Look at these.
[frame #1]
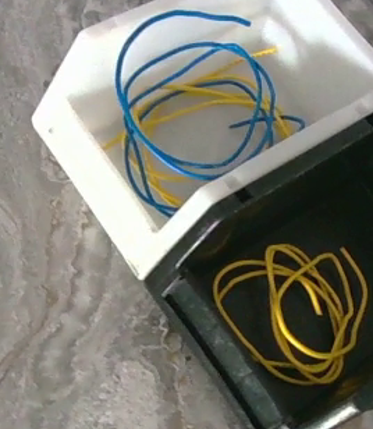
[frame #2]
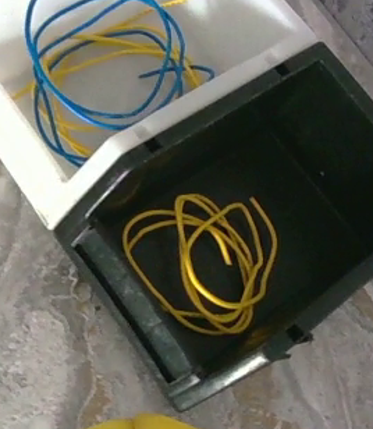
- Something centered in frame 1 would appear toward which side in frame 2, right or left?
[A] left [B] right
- A
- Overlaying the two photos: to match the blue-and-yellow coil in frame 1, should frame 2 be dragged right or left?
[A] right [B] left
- A
